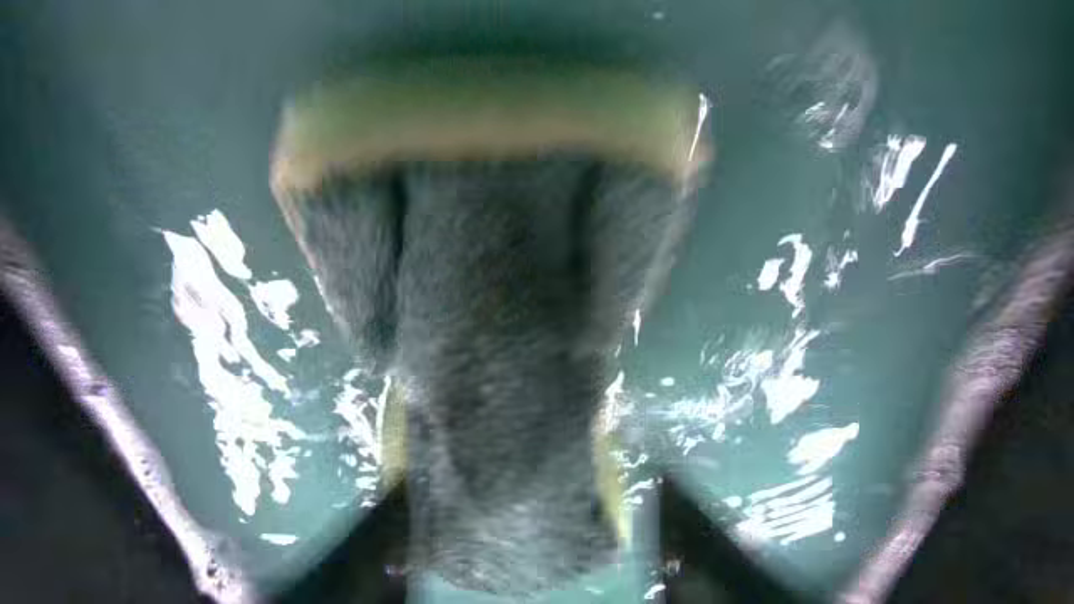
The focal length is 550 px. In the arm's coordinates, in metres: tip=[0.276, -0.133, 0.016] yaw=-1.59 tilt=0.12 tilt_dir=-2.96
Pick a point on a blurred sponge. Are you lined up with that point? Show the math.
Blurred sponge: at (495, 388)
Spot straight below the gripper: (532, 495)
Offset right in the image ≈ -0.006 m
Offset up in the image ≈ 0.028 m
Image right, in the arm's axes = (cos(yaw), sin(yaw)) = (cos(-1.59), sin(-1.59)) = (-0.019, -1.000)
Image up, in the arm's axes = (-sin(yaw), cos(yaw)) = (1.000, -0.019)
Move = offset right × image right + offset up × image up = -0.006 × (-0.019, -1.000) + 0.028 × (1.000, -0.019) = (0.028, 0.005) m
Goal = tip + move = (0.276, -0.133) + (0.028, 0.005) = (0.304, -0.128) m
Length of the move = √(0.028² + 0.005²) = 0.028 m
Lined up (within 0.02 m)? 0.028 ≥ 0.02, so no
